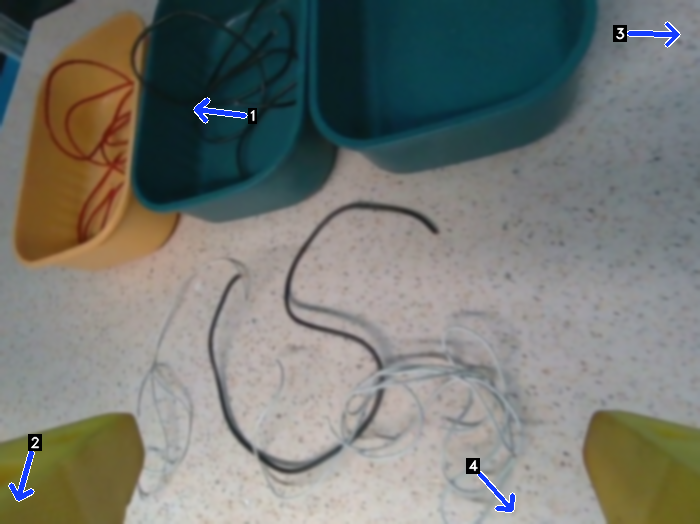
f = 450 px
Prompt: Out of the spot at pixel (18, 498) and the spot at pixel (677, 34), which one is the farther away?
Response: spot at pixel (677, 34)

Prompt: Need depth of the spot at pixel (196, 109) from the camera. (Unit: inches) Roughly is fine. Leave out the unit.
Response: 17

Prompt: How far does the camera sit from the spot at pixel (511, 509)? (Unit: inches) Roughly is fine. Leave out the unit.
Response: 9

